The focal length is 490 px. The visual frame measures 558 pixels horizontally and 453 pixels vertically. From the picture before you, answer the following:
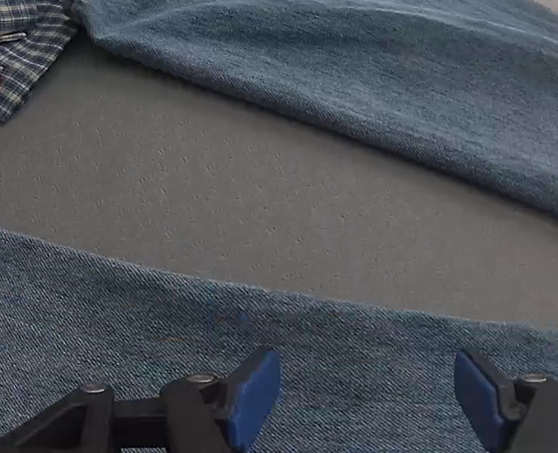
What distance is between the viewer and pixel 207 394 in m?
0.10

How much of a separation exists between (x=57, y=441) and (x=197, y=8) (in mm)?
253

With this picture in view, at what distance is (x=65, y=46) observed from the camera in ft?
0.90

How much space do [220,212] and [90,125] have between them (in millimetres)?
91

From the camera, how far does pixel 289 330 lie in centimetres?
18.4

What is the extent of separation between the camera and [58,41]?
0.860ft

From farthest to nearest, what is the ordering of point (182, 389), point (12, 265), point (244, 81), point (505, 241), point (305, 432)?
point (244, 81), point (505, 241), point (12, 265), point (305, 432), point (182, 389)

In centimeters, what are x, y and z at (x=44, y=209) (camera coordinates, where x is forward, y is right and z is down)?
(21.6, -11.2, -0.8)

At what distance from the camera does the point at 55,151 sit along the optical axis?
23.3cm

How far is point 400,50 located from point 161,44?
137mm

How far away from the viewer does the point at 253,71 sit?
253 mm

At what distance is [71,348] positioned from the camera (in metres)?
0.18

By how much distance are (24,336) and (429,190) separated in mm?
194

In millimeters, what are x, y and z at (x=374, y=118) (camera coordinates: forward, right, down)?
(240, 47, -54)

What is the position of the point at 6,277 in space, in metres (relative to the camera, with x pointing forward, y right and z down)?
(0.189, -0.119, 0.020)

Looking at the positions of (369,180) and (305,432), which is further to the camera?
(369,180)

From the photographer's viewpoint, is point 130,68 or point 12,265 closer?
point 12,265

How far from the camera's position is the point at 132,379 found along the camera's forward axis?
0.572 ft

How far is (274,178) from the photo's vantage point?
0.752 ft

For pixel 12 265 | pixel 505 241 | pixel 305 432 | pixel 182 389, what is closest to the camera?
pixel 182 389

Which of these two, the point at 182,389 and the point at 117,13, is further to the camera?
the point at 117,13

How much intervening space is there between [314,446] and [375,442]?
2.2 centimetres

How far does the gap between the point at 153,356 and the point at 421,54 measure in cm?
21.9
